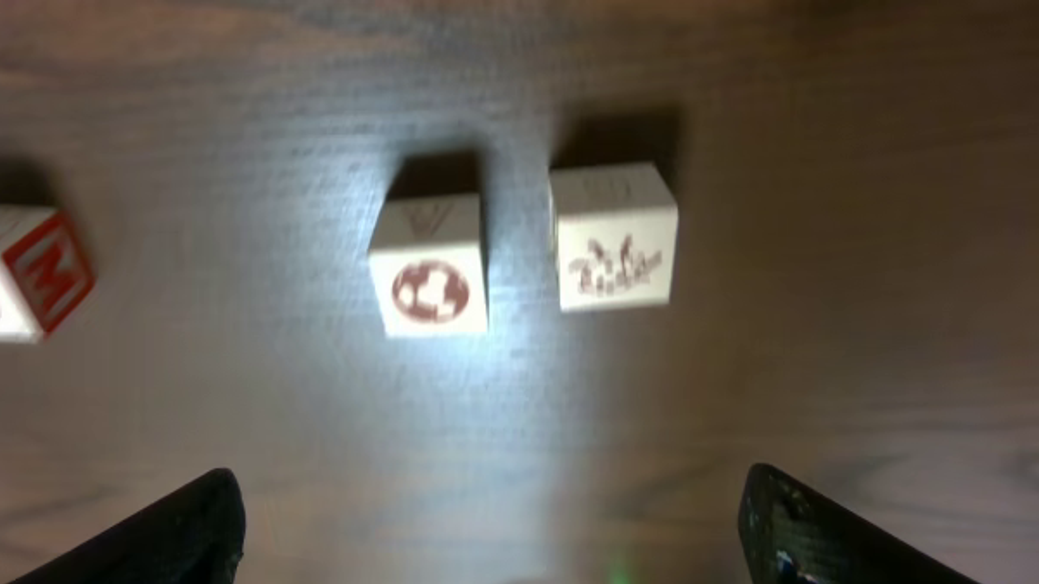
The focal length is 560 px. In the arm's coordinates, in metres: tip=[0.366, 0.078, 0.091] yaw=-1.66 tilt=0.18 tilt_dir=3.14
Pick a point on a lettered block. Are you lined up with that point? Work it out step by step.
Lettered block: at (426, 242)
Going straight down, the gripper lands at: (478, 285)
Error right in the picture ≈ -0.013 m
Error up in the picture ≈ 0.012 m
Picture right, in the arm's axes = (cos(yaw), sin(yaw)) = (cos(-1.66), sin(-1.66)) = (-0.089, -0.996)
Picture up, in the arm's axes = (-sin(yaw), cos(yaw)) = (0.996, -0.089)
Move = error right · picture right + error up · picture up = -0.013 · (-0.089, -0.996) + 0.012 · (0.996, -0.089) = (0.013, 0.012) m
New position = tip + move = (0.366, 0.078) + (0.013, 0.012) = (0.379, 0.090) m
Length of the move = √(0.013² + 0.012²) = 0.018 m
Lined up (within 0.02 m)? 0.018 < 0.02, so yes
